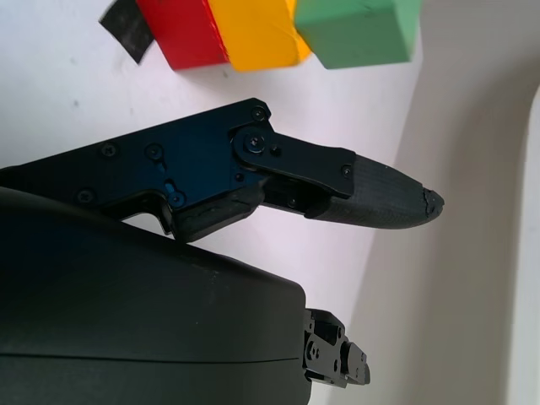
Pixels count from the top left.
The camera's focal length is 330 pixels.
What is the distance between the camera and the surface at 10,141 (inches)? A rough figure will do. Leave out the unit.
6

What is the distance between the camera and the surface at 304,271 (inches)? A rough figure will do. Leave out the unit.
17

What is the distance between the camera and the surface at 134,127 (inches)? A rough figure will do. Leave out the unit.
8

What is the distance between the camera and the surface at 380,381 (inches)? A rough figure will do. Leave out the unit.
23

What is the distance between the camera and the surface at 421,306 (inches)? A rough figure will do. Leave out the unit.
25

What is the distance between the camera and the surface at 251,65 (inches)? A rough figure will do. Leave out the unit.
7

